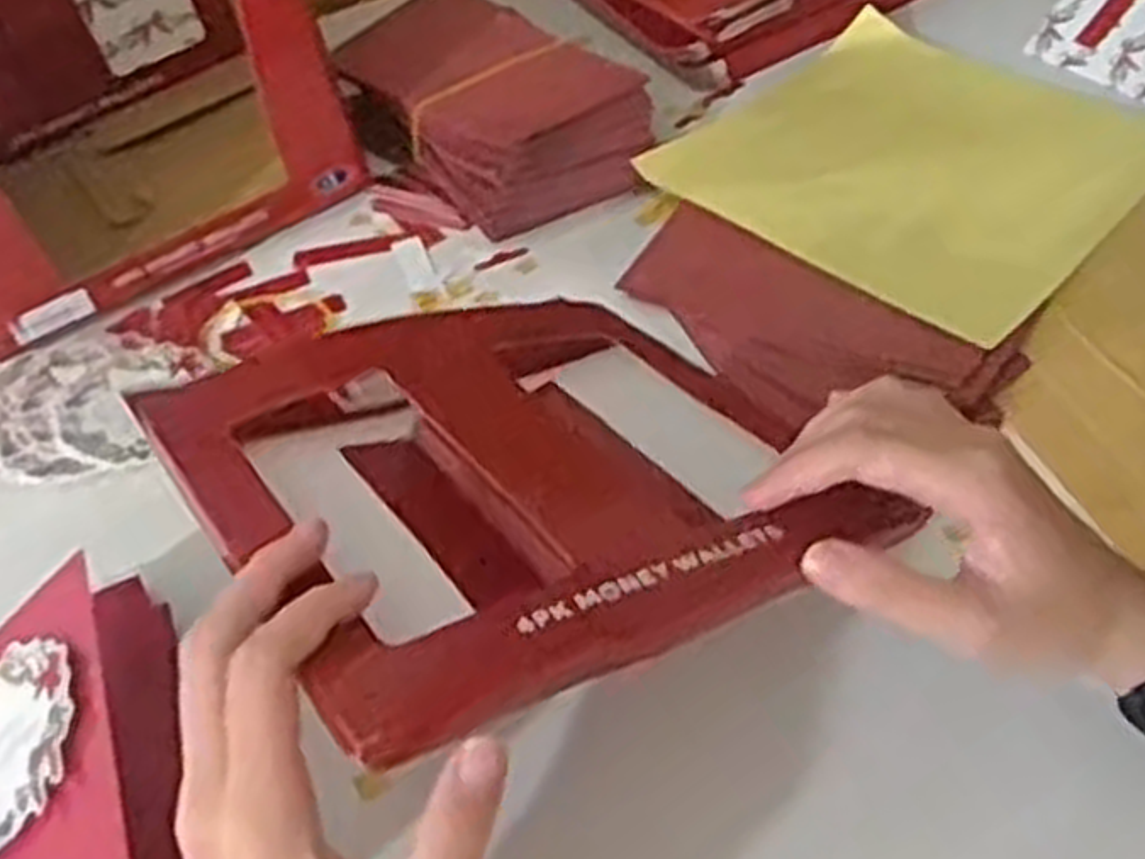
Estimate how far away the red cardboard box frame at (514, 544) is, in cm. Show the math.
Edges: (340, 747), (910, 503)
Physical size ≈ 21.4 cm
Size in pixels = √((910 − 340)² + (747 − 503)²) = 620 px
Focal length ≈ 1290 px
Distance from the camera = focal length × physical size / size in pixels = 1290 × 21.4 / 620 = 44.5 cm
